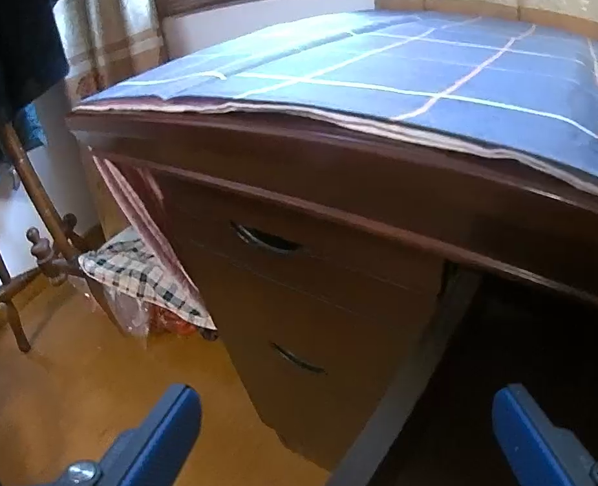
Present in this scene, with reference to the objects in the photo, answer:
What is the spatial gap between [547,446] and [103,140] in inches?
14.81

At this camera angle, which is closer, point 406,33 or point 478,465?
point 478,465

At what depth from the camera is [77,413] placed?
89.5 centimetres

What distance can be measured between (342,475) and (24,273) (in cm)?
132.7

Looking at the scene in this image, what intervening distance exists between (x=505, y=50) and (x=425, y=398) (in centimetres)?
30.7

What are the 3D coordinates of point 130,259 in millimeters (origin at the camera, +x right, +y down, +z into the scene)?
(-469, 38, 1034)

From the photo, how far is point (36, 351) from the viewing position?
1.108 m

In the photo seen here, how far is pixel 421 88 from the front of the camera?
7.79 inches

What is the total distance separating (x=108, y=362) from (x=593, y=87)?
3.950 ft

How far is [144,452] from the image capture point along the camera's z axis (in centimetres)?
7.6

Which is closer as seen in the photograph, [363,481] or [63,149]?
[363,481]

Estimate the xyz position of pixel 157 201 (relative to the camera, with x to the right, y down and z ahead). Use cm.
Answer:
(-17.0, -5.2, 45.4)

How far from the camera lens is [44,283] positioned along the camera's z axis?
136.0cm

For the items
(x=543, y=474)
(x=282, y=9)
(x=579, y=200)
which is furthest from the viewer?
(x=282, y=9)

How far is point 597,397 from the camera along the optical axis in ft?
0.603

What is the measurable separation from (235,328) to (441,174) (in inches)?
15.25

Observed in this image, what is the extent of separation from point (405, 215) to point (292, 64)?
171 mm

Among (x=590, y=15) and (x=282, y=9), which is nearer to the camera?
(x=590, y=15)

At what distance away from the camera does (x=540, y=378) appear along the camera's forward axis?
0.205 meters

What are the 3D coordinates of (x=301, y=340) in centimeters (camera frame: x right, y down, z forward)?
(0.2, 9.6, 38.3)

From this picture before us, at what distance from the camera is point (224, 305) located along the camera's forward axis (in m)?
0.456

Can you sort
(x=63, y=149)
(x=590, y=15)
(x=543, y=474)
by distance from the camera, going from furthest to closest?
(x=63, y=149), (x=590, y=15), (x=543, y=474)

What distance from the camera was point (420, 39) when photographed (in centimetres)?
32.9
